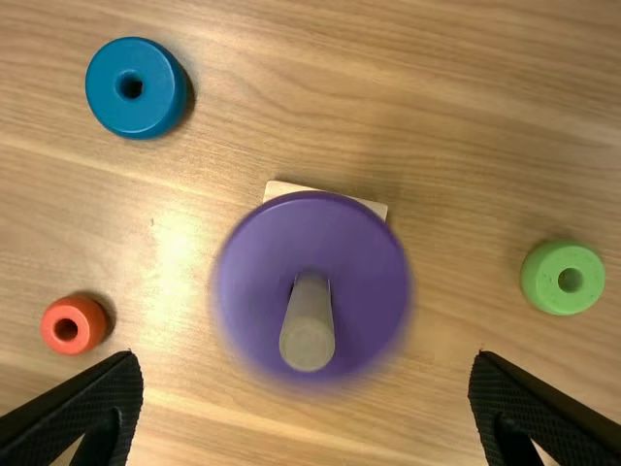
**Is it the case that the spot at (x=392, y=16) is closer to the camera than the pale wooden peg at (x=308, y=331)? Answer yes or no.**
No.

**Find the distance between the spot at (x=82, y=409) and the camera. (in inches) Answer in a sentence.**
The range from the camera to the spot at (x=82, y=409) is 2.8 inches.

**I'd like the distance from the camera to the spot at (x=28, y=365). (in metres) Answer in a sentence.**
The camera sees the spot at (x=28, y=365) at a depth of 0.291 metres.

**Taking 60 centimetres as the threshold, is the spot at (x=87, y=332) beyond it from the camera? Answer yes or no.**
No.

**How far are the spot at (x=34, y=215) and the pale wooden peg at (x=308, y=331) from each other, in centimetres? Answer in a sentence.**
Taking depth into account, the spot at (x=34, y=215) and the pale wooden peg at (x=308, y=331) are 27.6 centimetres apart.

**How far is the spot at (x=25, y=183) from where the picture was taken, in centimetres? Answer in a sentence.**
The distance between the lens and the spot at (x=25, y=183) is 27.6 centimetres.

